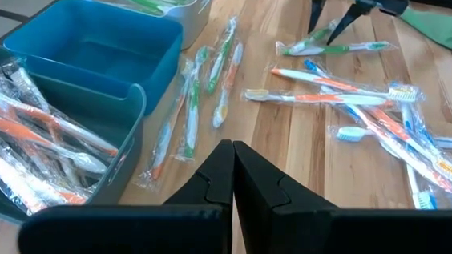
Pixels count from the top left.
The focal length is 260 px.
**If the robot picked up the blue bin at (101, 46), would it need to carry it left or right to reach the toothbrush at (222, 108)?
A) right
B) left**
A

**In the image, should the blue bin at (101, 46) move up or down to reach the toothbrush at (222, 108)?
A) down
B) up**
A

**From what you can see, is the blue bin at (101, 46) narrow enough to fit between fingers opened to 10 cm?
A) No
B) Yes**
A

